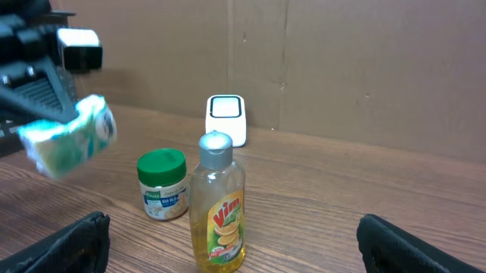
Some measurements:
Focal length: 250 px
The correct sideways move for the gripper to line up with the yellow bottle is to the left.
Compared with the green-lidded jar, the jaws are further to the right in the image.
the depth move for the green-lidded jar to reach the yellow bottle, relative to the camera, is closer
